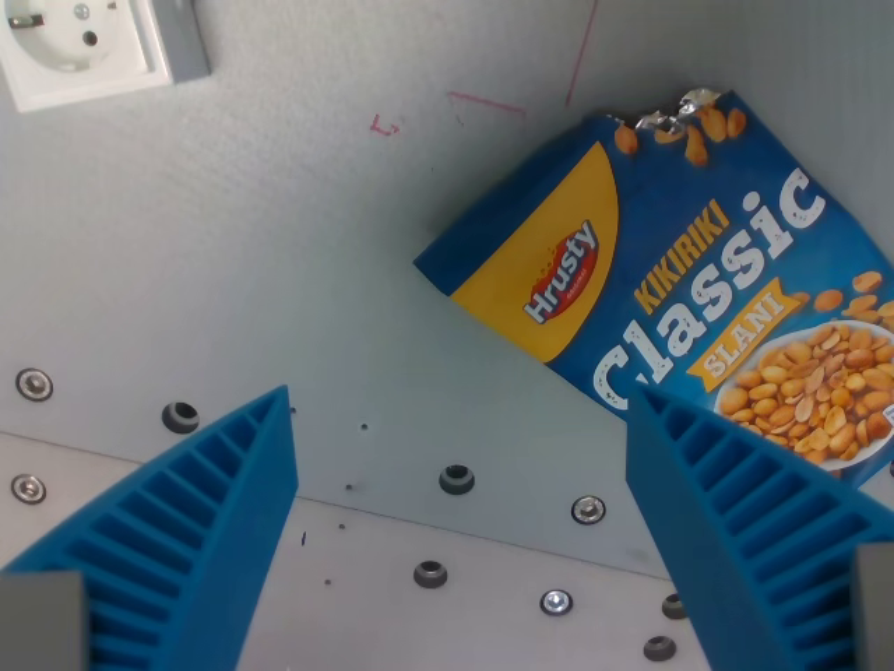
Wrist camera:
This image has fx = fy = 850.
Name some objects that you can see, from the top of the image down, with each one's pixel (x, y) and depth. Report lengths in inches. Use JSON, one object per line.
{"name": "white power socket", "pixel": [53, 52], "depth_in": 12.1}
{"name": "blue peanut snack bag", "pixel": [686, 252], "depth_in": 13.8}
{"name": "metal screw", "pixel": [34, 385], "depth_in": 16.0}
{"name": "metal screw", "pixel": [28, 489], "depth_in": 17.0}
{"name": "metal screw", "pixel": [587, 509], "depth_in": 17.2}
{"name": "metal screw", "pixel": [555, 603], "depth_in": 18.2}

